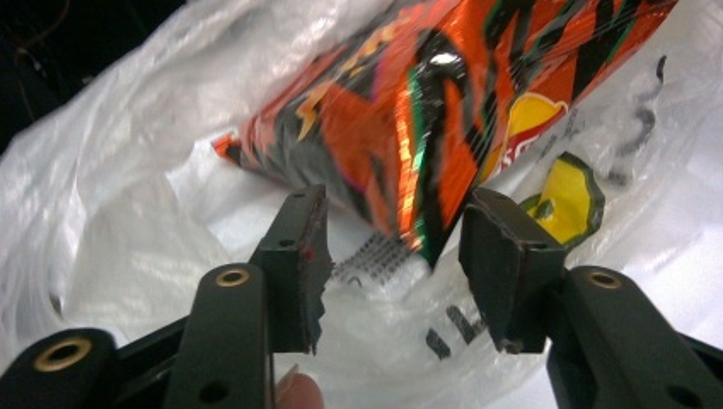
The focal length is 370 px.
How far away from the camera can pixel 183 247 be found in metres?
0.21

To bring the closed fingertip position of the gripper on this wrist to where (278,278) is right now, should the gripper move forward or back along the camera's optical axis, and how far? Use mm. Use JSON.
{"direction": "back", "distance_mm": 37}

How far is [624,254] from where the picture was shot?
0.18 m

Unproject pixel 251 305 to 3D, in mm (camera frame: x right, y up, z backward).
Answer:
(-19, -17, -63)

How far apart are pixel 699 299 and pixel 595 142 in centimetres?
10.1

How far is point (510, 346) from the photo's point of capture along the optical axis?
0.08 meters

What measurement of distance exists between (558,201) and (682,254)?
6.0 cm

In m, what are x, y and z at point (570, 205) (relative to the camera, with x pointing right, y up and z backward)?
(0.115, 0.000, -0.202)

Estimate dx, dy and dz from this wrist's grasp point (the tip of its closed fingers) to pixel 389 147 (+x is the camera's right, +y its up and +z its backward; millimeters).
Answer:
(-1, 21, -11)

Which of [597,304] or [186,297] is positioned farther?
[186,297]

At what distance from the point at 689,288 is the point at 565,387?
0.499ft

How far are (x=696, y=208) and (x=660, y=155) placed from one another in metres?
0.04

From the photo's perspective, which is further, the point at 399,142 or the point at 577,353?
the point at 399,142

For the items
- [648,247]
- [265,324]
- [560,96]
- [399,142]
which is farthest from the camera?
[648,247]

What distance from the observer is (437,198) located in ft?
0.39

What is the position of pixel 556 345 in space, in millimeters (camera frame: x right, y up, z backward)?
(37, -27, -71)

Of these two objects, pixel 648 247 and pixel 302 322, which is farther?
pixel 648 247

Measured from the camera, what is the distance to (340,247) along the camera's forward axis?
0.643ft

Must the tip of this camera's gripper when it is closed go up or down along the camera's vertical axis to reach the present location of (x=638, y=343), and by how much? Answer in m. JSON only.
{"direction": "down", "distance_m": 0.018}

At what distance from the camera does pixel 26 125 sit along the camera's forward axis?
1.11 metres

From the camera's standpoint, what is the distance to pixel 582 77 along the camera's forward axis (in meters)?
0.14

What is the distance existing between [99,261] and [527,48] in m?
0.24

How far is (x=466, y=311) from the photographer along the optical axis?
0.556ft

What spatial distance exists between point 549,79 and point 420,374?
130 mm

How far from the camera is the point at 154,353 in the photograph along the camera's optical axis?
6.5 cm

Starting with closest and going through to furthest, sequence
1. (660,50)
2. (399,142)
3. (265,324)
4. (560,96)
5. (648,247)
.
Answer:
(265,324)
(399,142)
(560,96)
(648,247)
(660,50)

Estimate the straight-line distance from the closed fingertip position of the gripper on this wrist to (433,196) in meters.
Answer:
0.02
